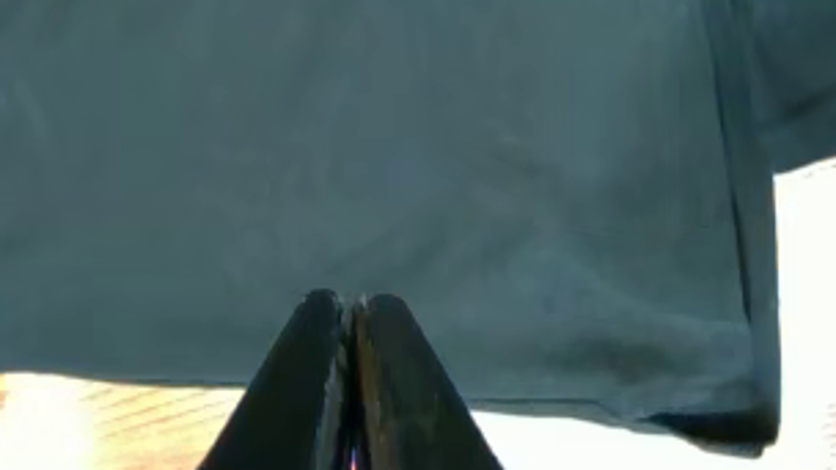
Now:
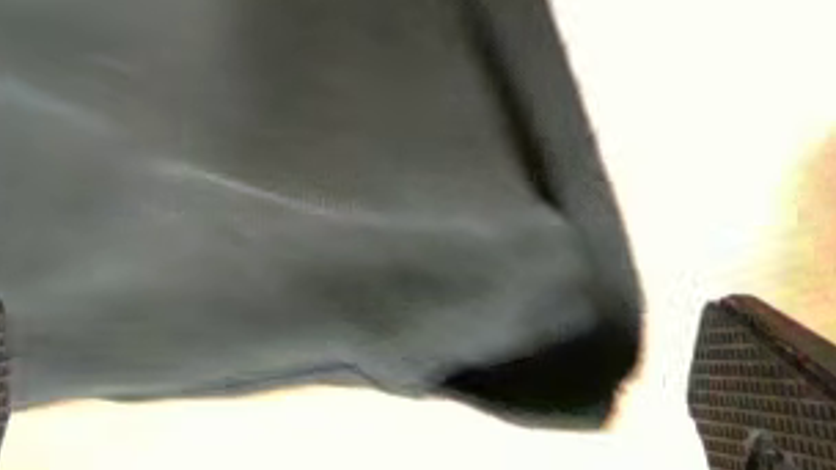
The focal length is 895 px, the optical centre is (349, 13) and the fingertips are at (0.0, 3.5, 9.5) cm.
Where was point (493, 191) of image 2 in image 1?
[716, 303]
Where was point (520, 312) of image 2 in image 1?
[712, 389]
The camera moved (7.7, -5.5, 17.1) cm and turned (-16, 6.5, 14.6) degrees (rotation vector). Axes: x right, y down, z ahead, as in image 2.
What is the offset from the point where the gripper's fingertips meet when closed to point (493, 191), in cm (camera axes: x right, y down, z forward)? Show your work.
In image 1: (716, 303)
Lens distortion: small
Without the rotation = (716, 303) rotated by (16, -6.5, -14.6) degrees = (618, -41)
Parallax in y = -41 − 191 = -232 px
Pixels from centre = -41 − 13 = -54 px
Depth = (focal length × move down − pixels from centre × move ahead) ÷ parallax = (895 × (-5.5) − (-54) × 17.1) ÷ (-232) = (-4922.5 − (-923.4)) ÷ (-232) = -3999.1 ÷ (-232) = 17.2 cm
Right of the camera = (x − centre x) × depth ÷ focal length = (493 − 349) × 17.2 ÷ 895 = 2.8 cm
Down from the camera = (y − centre y) × depth ÷ focal length = (191 − 13) × 17.2 ÷ 895 = 3.4 cm
From the fingertips = (right, down, depth) − fingertips = (2.8, 3.4, 17.2) − (0.0, 3.5, 9.5) = (2.8, -0.1, 7.7) cm
If I closed now, would that point be between the fingertips? no
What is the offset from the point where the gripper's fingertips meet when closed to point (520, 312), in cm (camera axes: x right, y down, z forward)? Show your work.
In image 1: (712, 389)
Lens distortion: small
Without the rotation = (712, 389) rotated by (16, -6.5, -14.6) degrees = (626, 34)
Parallax in y = 34 − 312 = -278 px
Pixels from centre = 34 − 13 = 21 px
Depth = (focal length × move down − pixels from centre × move ahead) ÷ parallax = (895 × (-5.5) − 21 × 17.1) ÷ (-278) = (-4922.5 − 359.1) ÷ (-278) = -5281.6 ÷ (-278) = 19.0 cm
Right of the camera = (x − centre x) × depth ÷ focal length = (520 − 349) × 19.0 ÷ 895 = 3.6 cm
Down from the camera = (y − centre y) × depth ÷ focal length = (312 − 13) × 19.0 ÷ 895 = 6.3 cm
From the fingertips = (right, down, depth) − fingertips = (3.6, 6.3, 19.0) − (0.0, 3.5, 9.5) = (3.6, 2.8, 9.5) cm
If I closed now, would that point be between the fingertips? no
